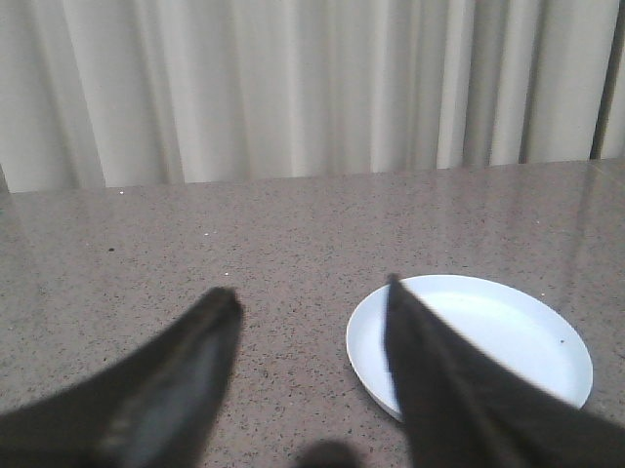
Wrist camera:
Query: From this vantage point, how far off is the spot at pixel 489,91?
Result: 75.2 cm
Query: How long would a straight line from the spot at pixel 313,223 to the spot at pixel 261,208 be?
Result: 9.4 cm
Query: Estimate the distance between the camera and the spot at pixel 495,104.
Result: 75.9 cm
